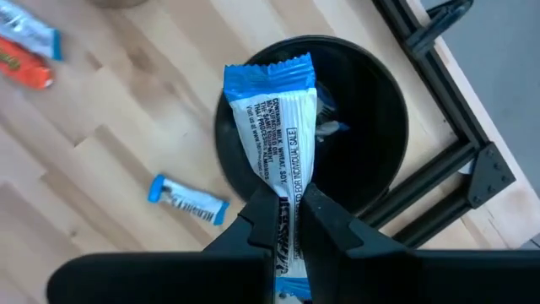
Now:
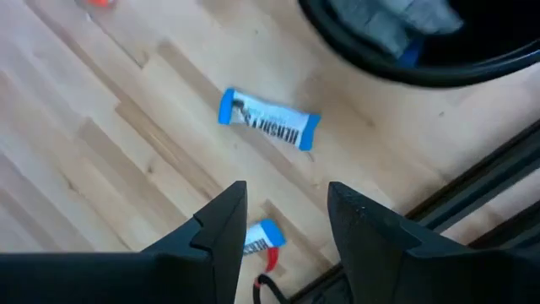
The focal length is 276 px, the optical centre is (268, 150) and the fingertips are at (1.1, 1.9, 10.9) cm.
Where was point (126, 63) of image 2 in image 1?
[57, 139]
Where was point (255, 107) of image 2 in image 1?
[180, 193]
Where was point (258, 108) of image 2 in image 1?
[183, 194]
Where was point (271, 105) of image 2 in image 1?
[193, 191]
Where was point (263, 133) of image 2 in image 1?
[185, 211]
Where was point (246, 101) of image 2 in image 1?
[174, 188]
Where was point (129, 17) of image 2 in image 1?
[66, 101]
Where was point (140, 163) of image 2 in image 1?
[63, 227]
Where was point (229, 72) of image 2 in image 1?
[160, 159]
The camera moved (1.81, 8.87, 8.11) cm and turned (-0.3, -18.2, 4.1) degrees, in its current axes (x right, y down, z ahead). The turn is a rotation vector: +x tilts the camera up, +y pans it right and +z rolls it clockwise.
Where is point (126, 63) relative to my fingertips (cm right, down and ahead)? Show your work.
Same point in image 1: (57, 139)
Lens distortion: small
With the camera's turn undone = (57, 139) rotated by (0.3, 18.2, -4.1) degrees = (172, 149)
Parallax in y = 149 - 63 = 86 px
Pixels from centre = 149 - 150 = -1 px
Depth = (focal length * move down - pixels from centre * move ahead) / parallax = (276 * 8.87 - (-1) * 8.11) / 86 = (2448.12 - (-8.11)) / 86 = 2456.23 / 86 = 28.6 cm
Right of the camera ~ -14.9 cm
Down from the camera ~ -9.1 cm
From the fingertips = (right, down, depth) - fingertips = (-14.9, -9.1, 28.6) - (1.1, 1.9, 10.9) = (-16.0, -11.0, 17.7) cm
Between the fingers? no
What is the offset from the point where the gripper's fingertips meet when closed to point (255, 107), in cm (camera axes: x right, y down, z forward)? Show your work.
Same point in image 1: (180, 193)
Lens distortion: small
With the camera's turn undone = (180, 193) rotated by (0.3, 18.2, -4.1) degrees = (273, 192)
Parallax in y = 192 - 107 = 85 px
Pixels from centre = 192 - 150 = 42 px
Depth = (focal length * move down - pixels from centre * move ahead) / parallax = (276 * 8.87 - 42 * 8.11) / 85 = (2448.12 - 340.62) / 85 = 2107.5 / 85 = 24.8 cm
Right of the camera = (x - centre x) * depth / focal length = (255 - 268) * 24.8 / 276 = -1.2 cm
Down from the camera = (y - centre y) * depth / focal length = (107 - 150) * 24.8 / 276 = -3.9 cm
From the fingertips = (right, down, depth) - fingertips = (-1.2, -3.9, 24.8) - (1.1, 1.9, 10.9) = (-2.3, -5.8, 13.9) cm
Between the fingers? no
